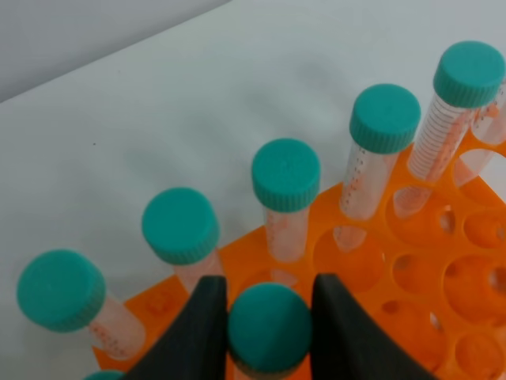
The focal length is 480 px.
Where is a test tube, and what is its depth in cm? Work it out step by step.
Position in the image: (269, 328)
Edges: (227, 331), (311, 331)
Apparent size = 311 − 227 = 84 px
Actual size ≈ 1.9 cm
Distance = focal length × actual size ÷ apparent size = 480 × 1.9 ÷ 84 = 10.9 cm
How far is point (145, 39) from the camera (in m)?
0.342
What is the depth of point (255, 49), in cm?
33.7
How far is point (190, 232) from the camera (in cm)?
13.9
